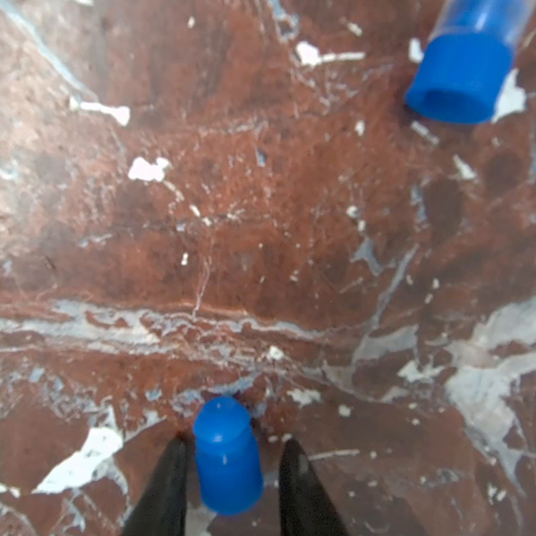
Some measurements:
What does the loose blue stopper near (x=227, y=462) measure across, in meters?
It's about 0.016 meters across.
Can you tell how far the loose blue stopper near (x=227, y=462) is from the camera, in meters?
Its depth is about 0.086 meters.
